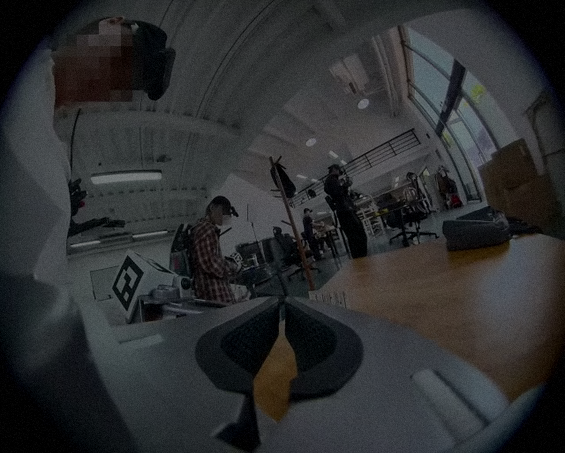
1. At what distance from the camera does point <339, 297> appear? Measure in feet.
Approximately 0.8 ft.
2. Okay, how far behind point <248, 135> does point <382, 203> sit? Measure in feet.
Approximately 2.8 ft.
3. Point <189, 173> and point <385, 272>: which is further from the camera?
Point <189, 173>.
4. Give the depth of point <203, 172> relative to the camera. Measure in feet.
Approximately 7.7 ft.
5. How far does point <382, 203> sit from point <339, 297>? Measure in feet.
Approximately 10.4 ft.
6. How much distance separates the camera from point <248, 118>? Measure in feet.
Approximately 5.0 ft.
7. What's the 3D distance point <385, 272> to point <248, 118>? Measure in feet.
Approximately 7.2 ft.
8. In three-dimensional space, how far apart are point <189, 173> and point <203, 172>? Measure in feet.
Approximately 0.9 ft.
